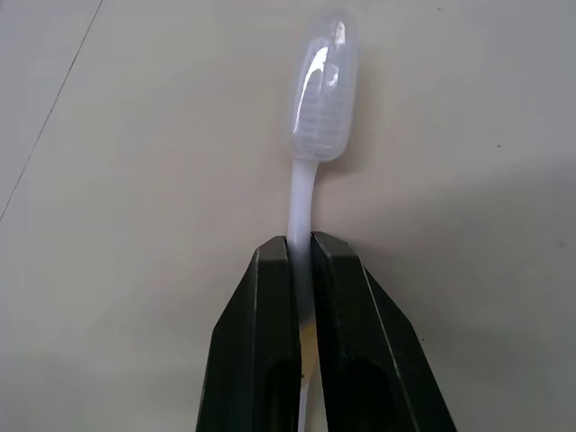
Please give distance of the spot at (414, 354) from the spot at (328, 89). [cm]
6.0
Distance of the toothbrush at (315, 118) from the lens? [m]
0.086
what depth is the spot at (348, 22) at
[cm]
8.6
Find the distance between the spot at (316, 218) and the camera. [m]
0.103
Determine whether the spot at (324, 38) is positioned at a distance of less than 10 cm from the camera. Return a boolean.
True
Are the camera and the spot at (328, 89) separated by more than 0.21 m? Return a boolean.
False
